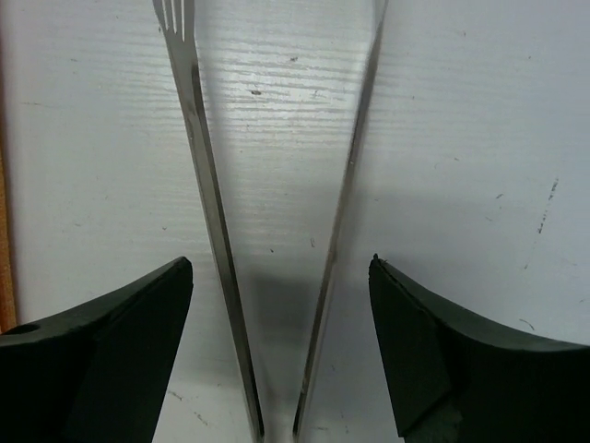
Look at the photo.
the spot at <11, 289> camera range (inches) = 7.2
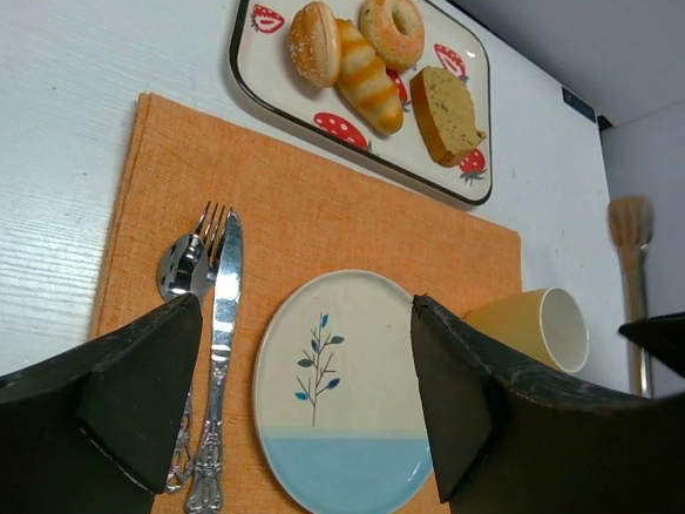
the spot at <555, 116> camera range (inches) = 30.2
